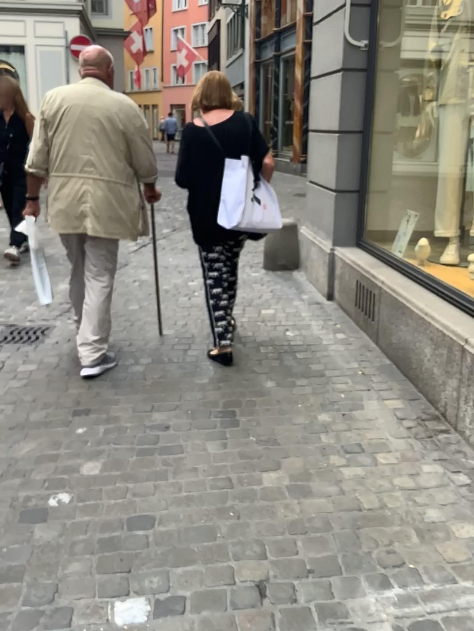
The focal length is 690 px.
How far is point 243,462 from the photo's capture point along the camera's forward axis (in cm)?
270

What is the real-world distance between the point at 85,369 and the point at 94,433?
618 mm

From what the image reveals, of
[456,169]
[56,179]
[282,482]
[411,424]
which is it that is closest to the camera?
[282,482]

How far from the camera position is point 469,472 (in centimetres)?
257

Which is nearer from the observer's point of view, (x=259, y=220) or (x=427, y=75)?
(x=259, y=220)

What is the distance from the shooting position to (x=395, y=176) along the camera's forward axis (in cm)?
473

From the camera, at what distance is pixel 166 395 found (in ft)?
11.0

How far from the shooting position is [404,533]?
2.23 m

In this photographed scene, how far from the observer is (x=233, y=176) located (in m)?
3.57

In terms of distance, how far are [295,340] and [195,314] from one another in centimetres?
84

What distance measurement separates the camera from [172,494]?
2487 millimetres

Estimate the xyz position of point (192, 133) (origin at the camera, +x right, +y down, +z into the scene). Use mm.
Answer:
(-239, -966, 3643)

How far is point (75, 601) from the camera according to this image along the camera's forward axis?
6.50 ft

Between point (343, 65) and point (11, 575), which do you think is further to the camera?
point (343, 65)

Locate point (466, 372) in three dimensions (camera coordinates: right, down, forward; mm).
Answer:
(946, 235, 2851)

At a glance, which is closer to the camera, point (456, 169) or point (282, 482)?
point (282, 482)

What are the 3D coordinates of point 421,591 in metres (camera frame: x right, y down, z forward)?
(0.52, 0.77, 1.97)

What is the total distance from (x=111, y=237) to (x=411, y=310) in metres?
1.58

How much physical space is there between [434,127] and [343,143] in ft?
2.05

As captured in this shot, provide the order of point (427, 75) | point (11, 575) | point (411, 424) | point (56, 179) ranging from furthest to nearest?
point (427, 75)
point (56, 179)
point (411, 424)
point (11, 575)

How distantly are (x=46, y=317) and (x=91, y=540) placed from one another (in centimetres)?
265

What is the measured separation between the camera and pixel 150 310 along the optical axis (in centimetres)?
468

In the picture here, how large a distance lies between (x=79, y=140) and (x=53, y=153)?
152 millimetres
